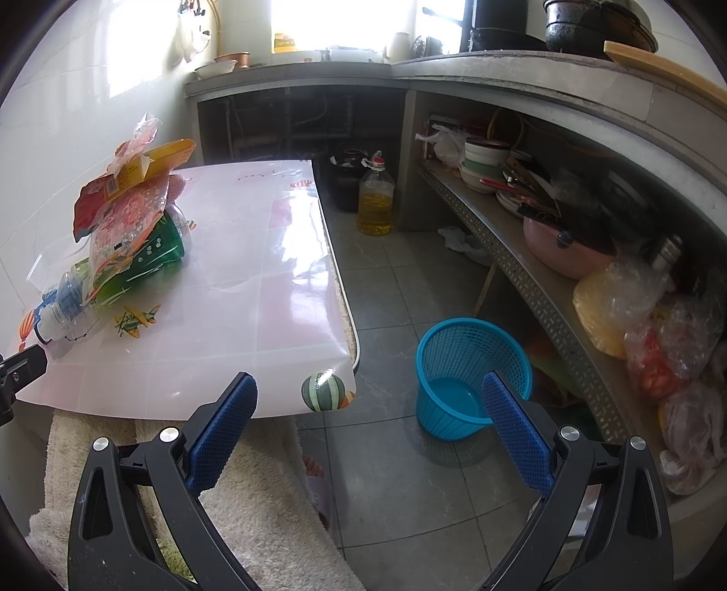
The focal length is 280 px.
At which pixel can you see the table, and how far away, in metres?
(255, 291), 0.258 metres

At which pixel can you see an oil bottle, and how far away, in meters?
[376,200], 1.170 meters

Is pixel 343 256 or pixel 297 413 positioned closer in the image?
pixel 297 413

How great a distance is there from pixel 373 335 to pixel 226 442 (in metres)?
0.76

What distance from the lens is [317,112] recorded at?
1.27 metres

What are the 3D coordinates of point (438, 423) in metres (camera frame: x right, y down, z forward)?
(0.139, 0.252, 0.527)

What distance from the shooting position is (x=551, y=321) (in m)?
0.44

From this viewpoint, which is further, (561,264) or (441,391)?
(441,391)

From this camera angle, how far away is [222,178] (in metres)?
0.51

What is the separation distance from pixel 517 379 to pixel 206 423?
59.6cm

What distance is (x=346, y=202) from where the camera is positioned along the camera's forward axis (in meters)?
1.35

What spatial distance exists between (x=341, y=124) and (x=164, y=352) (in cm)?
153.3

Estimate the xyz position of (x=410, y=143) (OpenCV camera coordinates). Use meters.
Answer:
(0.157, -0.629, 0.992)

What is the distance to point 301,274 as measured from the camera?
0.925 feet

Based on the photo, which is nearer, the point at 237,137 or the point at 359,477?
the point at 359,477

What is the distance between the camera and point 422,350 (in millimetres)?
547

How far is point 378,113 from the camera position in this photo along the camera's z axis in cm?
131.0

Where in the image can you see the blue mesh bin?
(468, 373)

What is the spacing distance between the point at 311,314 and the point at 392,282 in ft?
2.61

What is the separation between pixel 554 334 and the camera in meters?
0.44
